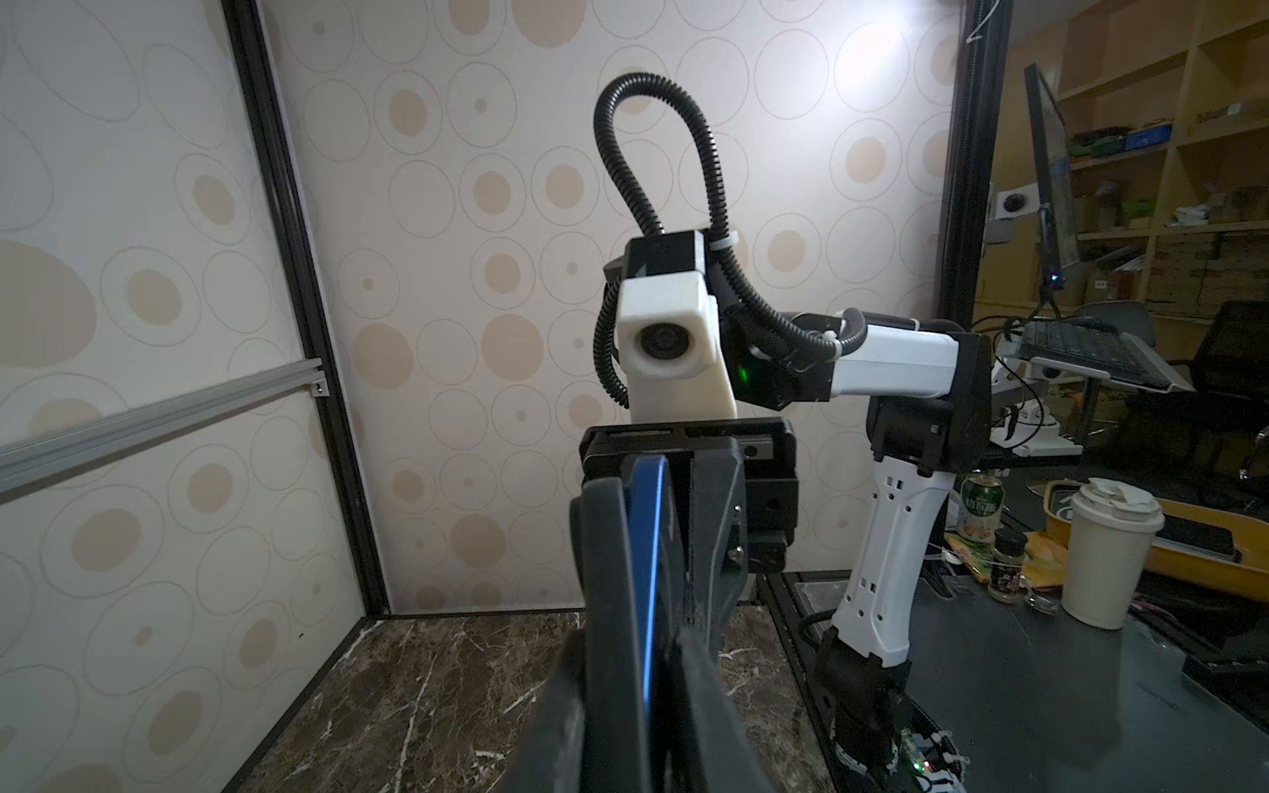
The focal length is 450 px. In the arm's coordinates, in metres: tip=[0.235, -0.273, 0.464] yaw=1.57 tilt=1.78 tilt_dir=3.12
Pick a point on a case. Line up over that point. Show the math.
Case: pixel (647, 542)
Going straight down, the gripper lands at: (625, 653)
Gap right in the image ≈ 0.006 m
Gap up in the image ≈ 0.002 m
Image right, in the arm's axes = (cos(yaw), sin(yaw)) = (cos(1.57), sin(1.57)) = (0.001, 1.000)
Image up, in the arm's axes = (-sin(yaw), cos(yaw)) = (-1.000, 0.001)
Move = gap right × image right + gap up × image up = 0.006 × (0.001, 1.000) + 0.002 × (-1.000, 0.001) = (-0.002, 0.006) m
Target = tip + move = (0.235, -0.273) + (-0.002, 0.006) = (0.233, -0.267) m
Distance to move = √((-0.002)² + 0.006²) = 0.006 m
Lined up to begin with (within 0.02 m)? 0.006 < 0.02, so yes
